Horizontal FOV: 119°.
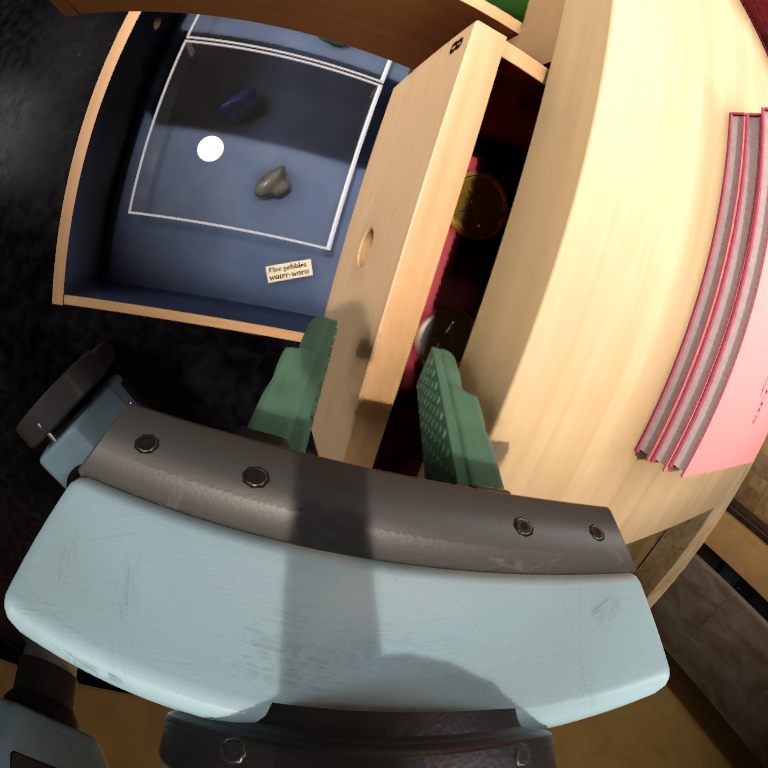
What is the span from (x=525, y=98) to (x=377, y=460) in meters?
0.21

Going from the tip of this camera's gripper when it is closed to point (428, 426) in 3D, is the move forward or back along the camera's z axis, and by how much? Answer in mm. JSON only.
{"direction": "back", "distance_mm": 26}

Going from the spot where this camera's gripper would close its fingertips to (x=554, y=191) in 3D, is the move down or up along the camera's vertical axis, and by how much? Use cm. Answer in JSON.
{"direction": "up", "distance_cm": 5.9}

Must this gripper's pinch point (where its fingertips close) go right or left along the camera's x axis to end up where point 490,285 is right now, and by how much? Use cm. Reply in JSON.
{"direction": "right", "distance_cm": 4.7}

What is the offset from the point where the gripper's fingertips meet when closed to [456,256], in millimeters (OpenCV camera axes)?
(53, -77, 95)

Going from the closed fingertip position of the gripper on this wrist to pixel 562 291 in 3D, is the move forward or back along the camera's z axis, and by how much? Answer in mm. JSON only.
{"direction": "back", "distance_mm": 33}

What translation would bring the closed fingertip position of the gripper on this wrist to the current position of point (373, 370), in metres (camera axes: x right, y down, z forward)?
(-0.002, 0.007, 0.001)

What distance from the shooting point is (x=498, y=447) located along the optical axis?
0.456ft

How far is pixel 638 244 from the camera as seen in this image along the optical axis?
0.12m

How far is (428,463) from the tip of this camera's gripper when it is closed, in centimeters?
5.6

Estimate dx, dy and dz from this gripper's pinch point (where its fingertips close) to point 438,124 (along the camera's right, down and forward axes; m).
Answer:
(0.024, -0.091, -0.031)

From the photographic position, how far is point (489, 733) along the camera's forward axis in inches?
1.12

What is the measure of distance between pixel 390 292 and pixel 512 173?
176 mm

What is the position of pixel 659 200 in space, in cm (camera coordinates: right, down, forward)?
(12.1, -8.1, 11.7)

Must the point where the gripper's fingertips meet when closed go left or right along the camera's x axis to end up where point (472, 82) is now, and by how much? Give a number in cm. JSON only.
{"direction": "right", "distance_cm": 3.8}

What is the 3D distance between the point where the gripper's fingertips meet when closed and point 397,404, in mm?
133

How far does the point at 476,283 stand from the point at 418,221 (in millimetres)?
139

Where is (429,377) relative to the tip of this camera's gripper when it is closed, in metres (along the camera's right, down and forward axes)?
(0.020, 0.010, -0.011)

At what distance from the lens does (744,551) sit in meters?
2.31

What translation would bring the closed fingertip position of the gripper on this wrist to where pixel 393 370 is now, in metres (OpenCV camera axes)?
(0.006, 0.007, 0.004)
